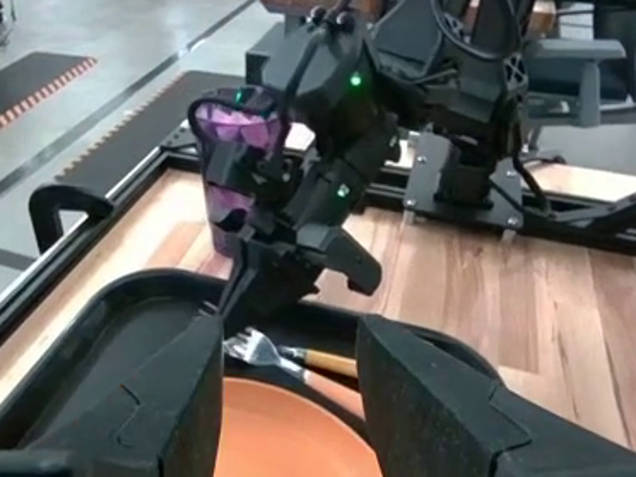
In this picture, how far from the camera is point [616, 57]? (Unit: cm) Answer in a sentence.
=> The camera is separated from point [616, 57] by 179.0cm.
is the camera less than 60cm away from point [288, 457]
Reply YES or NO.
=> YES
What's the distance to point [153, 318] from the camera position? (Unit: cm) Answer in a sentence.
=> As far as I can tell, point [153, 318] is 49.3cm from the camera.
What distance is point [166, 58] from the camera at? (Unit: cm) Answer in a sentence.
=> The distance between the lens and point [166, 58] is 348.7cm.
In this photo, does point [447, 279] lie less than 30cm from the point the shot was taken from? Reply YES or NO.
=> NO
Is the distance from the camera to point [421, 21] smaller than the distance from the camera to point [395, 404]? Reply YES or NO.
=> NO
I need the actual distance from point [288, 457] to point [421, 21], not the on-screen one. (Unit: cm) Answer in a sentence.
=> The 3D distance between point [288, 457] and point [421, 21] comes to 33.7cm.
